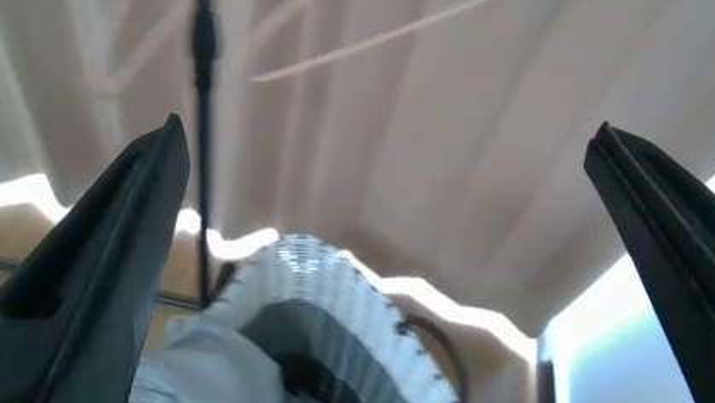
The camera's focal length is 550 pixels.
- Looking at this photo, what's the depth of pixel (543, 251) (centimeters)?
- 117.6 centimeters
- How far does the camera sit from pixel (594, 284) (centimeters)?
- 109.3 centimeters
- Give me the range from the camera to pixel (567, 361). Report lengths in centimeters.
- 116.0 centimeters
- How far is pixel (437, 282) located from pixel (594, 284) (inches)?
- 13.8 inches
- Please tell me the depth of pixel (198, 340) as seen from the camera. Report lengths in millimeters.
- 688 millimeters
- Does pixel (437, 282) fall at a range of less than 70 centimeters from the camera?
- No
